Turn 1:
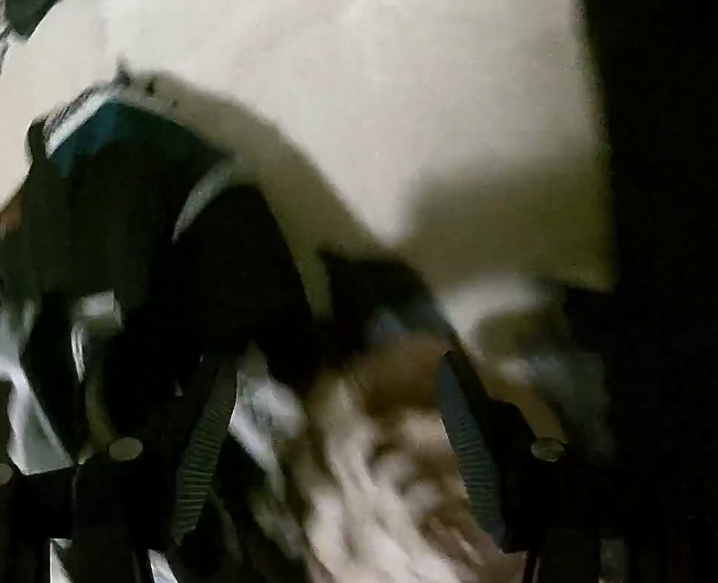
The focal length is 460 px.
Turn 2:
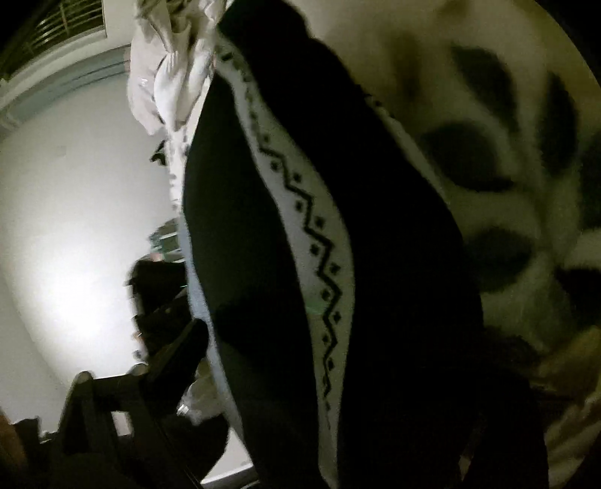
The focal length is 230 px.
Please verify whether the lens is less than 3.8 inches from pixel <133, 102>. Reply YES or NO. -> NO
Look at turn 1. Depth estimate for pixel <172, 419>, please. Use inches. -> That's 3.7 inches.
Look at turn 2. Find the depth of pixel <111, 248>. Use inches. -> 55.2 inches from the camera.
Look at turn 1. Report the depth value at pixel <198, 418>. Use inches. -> Somewhere near 3.8 inches.
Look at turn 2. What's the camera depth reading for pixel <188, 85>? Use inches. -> It's roughly 8.5 inches from the lens.
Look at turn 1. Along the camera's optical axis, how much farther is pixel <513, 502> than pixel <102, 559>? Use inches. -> Pixel <513, 502> is 0.8 inches farther back.
